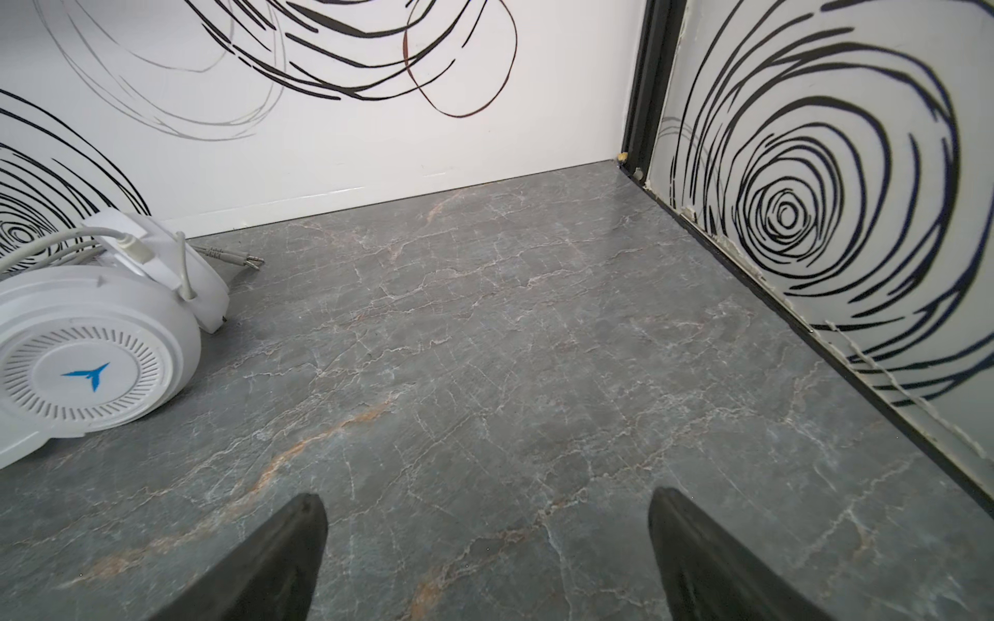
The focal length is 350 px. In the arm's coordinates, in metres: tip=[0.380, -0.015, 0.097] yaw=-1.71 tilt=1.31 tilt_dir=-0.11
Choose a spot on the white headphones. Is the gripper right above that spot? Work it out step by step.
White headphones: at (91, 370)
Where the gripper would land: (500, 590)
Gap right in the picture ≈ -0.224 m
Gap up in the picture ≈ 0.089 m
Picture right, in the arm's axes = (cos(yaw), sin(yaw)) = (cos(-1.71), sin(-1.71)) = (-0.139, -0.990)
Picture up, in the arm's axes = (-sin(yaw), cos(yaw)) = (0.990, -0.139)
Move = gap right * picture right + gap up * picture up = -0.224 * (-0.139, -0.990) + 0.089 * (0.990, -0.139) = (0.119, 0.209) m
New position = tip + move = (0.380, -0.015) + (0.119, 0.209) = (0.499, 0.194) m
Length of the move = sqrt(0.119^2 + 0.209^2) = 0.241 m
Lined up (within 0.02 m)? 0.241 >= 0.02, so no
